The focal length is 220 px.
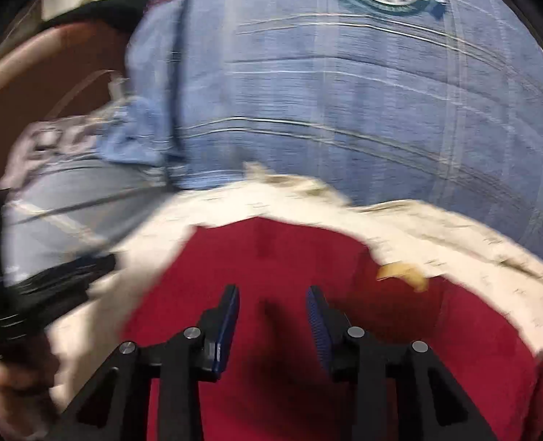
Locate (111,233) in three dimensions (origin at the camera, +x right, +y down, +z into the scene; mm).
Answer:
(-262, 17, 303)

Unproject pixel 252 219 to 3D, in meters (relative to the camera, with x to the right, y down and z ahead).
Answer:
(-0.020, -0.001, 0.236)

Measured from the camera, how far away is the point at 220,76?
28.8 centimetres

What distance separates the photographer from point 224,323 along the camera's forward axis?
8.2 centimetres

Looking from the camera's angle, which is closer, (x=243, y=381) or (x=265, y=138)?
(x=243, y=381)

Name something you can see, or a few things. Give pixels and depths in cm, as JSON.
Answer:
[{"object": "tan label", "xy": [402, 272], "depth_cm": 18.3}, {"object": "red garment", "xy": [275, 252], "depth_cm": 20.9}]

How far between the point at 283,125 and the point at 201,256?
187mm

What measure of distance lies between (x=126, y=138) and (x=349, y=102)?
37.6cm

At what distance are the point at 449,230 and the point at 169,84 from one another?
462 mm

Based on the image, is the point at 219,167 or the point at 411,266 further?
the point at 219,167

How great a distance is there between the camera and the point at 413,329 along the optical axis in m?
0.145

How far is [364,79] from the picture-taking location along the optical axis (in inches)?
8.00

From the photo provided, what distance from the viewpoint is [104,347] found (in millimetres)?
160

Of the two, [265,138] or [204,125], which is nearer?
[265,138]

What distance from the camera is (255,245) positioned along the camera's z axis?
21.5 centimetres

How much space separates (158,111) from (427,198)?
1.454ft

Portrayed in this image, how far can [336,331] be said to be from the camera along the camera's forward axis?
7.7cm

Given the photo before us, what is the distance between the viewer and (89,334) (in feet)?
0.568
